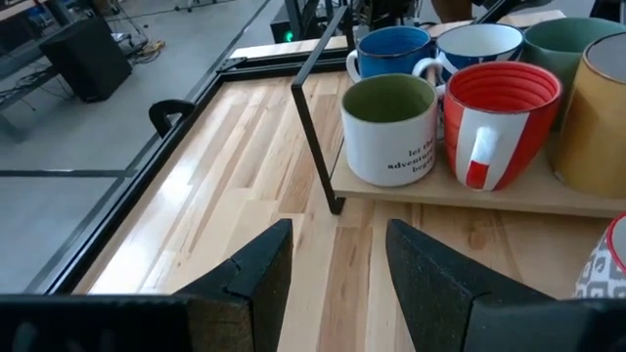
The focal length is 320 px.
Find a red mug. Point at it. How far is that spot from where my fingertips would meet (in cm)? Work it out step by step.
Where the fingertips would meet: pixel (344, 234), depth ~ 11.0 cm
Red mug: pixel (503, 93), depth ~ 29.7 cm
Ahead = object depth - fingertip depth = 29.7 - 11.0 = 18.7 cm
Right of the fingertips ~ 16.8 cm
Down from the fingertips ~ -10.0 cm
Total distance = sqrt(ahead**2 + right**2 + down**2) = sqrt(18.7**2 + 16.8**2 + (-10.0)**2) = 27.1 cm
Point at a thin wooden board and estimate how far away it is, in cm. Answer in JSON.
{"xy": [535, 195], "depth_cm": 30.9}
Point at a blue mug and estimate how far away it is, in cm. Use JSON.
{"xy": [398, 42], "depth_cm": 39.2}
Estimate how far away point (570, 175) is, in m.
0.292
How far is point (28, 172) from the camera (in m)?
2.372
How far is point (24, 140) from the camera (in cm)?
277.6
